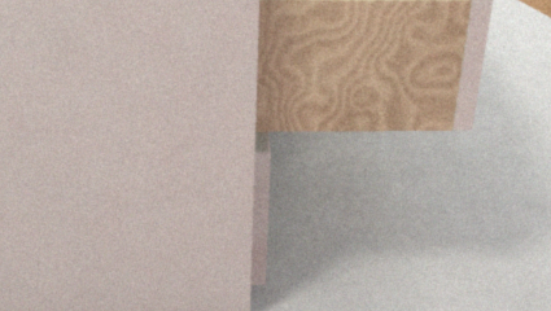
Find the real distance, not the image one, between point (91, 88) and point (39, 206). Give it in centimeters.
9cm
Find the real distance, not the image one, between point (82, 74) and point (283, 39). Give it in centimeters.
12cm
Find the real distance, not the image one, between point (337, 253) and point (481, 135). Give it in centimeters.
23cm
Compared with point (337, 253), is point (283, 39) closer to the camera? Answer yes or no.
yes
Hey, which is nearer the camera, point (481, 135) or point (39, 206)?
point (39, 206)
